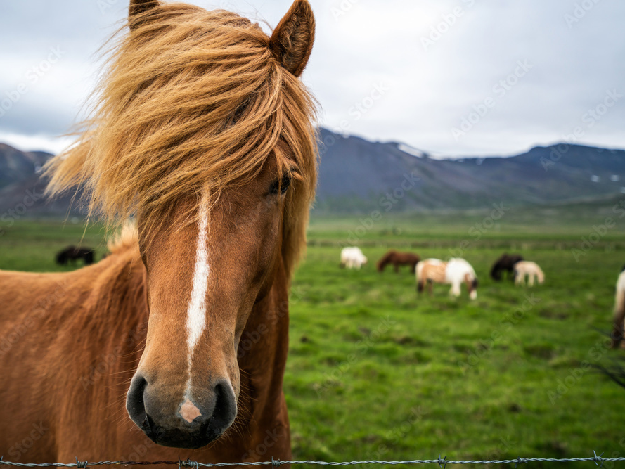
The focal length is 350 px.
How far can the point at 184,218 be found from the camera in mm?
1280

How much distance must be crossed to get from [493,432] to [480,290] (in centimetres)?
1184

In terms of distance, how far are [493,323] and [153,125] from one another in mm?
11637

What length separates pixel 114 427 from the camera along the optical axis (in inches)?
65.4

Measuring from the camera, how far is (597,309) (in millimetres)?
12740

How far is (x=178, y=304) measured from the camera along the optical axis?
1140 millimetres

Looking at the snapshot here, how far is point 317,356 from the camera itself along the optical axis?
7.97m

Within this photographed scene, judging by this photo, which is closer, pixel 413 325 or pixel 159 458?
pixel 159 458

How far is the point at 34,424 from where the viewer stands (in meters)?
1.95

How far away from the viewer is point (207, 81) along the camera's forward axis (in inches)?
55.7

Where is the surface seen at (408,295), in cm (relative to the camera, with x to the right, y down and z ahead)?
(380, 245, 1433)

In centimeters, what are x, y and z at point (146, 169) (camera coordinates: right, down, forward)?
(-62, -24, 131)

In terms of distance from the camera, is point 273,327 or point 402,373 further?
point 402,373

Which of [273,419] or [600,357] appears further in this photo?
[600,357]

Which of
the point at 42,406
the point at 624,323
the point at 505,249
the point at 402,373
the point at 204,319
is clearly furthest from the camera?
the point at 505,249

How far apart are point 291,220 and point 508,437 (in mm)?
5350

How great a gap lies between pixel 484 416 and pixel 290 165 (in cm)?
603

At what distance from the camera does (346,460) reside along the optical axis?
446cm

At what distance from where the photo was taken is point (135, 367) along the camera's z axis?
1713mm

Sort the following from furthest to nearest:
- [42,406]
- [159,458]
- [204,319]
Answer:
[42,406] → [159,458] → [204,319]

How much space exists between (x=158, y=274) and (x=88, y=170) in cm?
86

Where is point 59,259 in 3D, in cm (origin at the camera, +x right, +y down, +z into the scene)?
(-1658, 161, 2256)

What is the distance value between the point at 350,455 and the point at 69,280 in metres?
4.07
